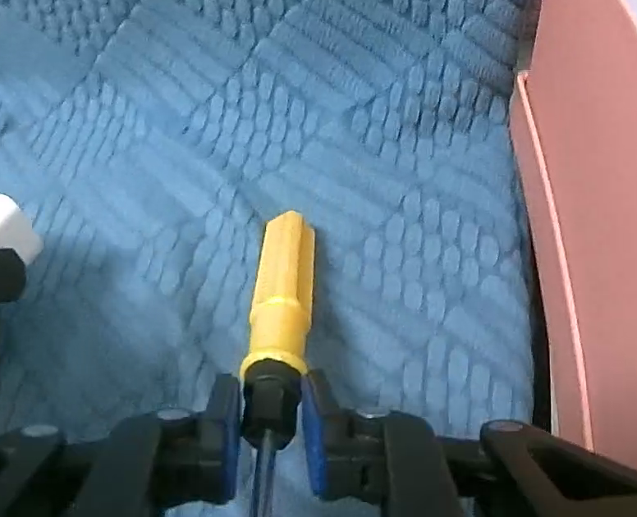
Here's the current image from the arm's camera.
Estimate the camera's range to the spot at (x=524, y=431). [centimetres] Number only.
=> 9.0
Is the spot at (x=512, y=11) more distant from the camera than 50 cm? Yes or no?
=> No.
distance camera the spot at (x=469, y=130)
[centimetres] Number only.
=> 28.7
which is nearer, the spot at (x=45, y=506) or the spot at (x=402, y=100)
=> spot at (x=45, y=506)
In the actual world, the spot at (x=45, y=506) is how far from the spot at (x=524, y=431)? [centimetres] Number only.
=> 7.3
